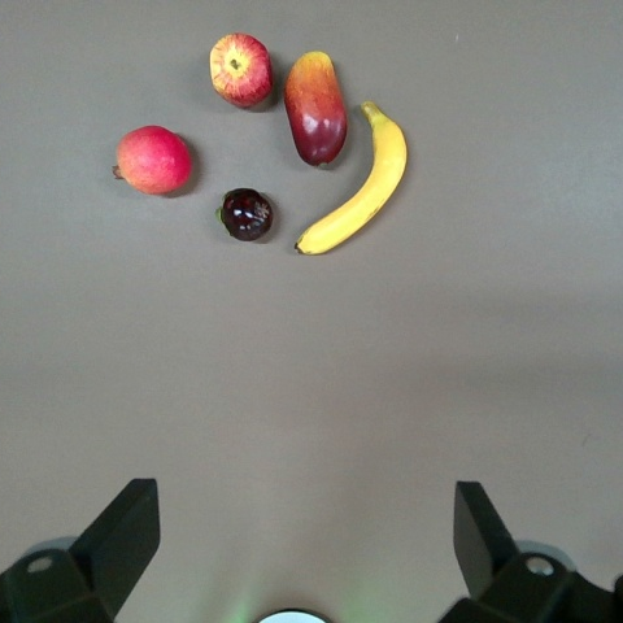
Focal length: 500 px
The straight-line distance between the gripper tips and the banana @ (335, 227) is 44.9cm.
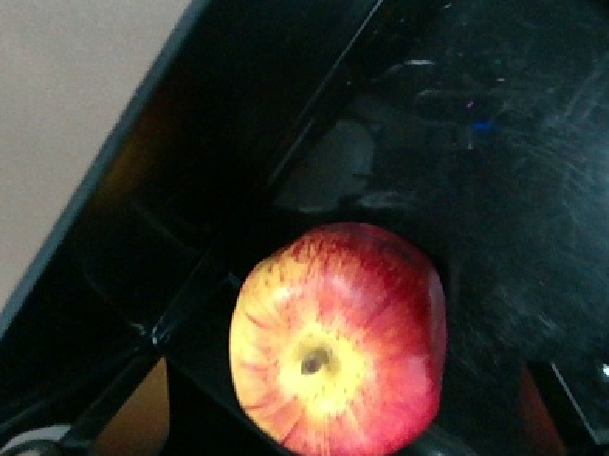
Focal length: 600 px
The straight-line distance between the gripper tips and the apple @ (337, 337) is 1.7cm.
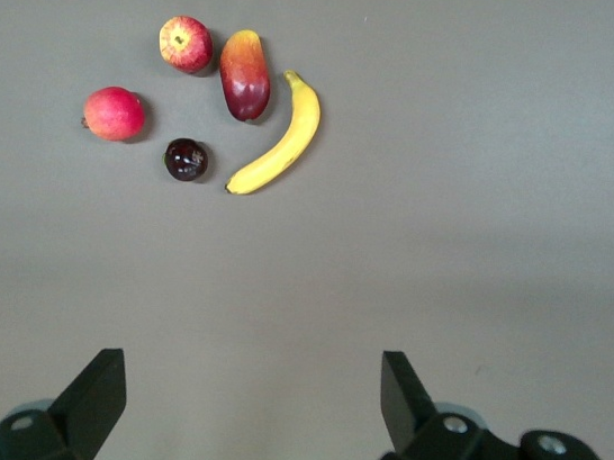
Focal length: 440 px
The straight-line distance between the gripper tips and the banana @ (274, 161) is 45.0cm.
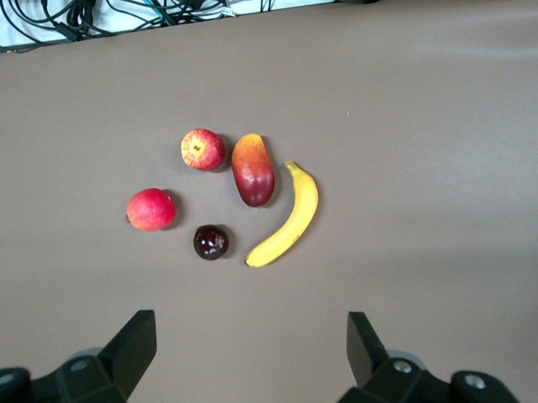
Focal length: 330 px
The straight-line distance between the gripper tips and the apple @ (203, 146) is 40.5cm.
